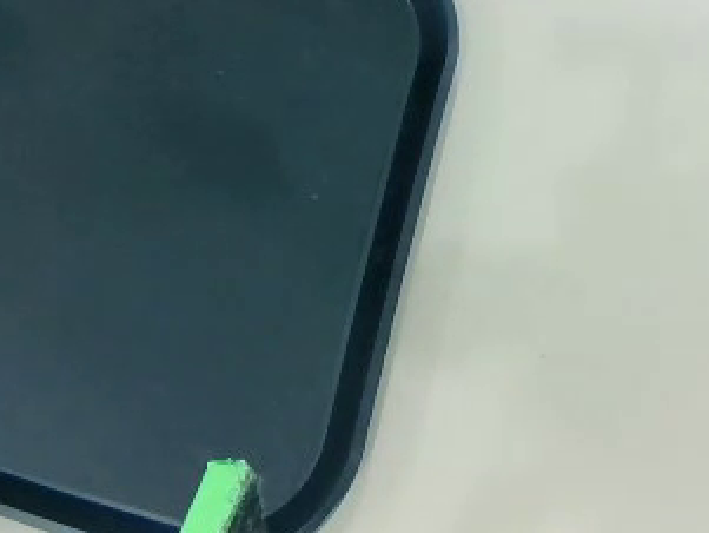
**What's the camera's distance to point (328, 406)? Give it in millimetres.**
about 315mm

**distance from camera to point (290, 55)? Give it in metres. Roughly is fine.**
about 0.33m

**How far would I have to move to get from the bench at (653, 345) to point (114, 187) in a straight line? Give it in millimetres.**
about 223mm

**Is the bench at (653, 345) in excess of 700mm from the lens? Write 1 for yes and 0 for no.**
0

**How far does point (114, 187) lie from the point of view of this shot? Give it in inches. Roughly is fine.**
about 13in

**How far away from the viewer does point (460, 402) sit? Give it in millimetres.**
about 323mm

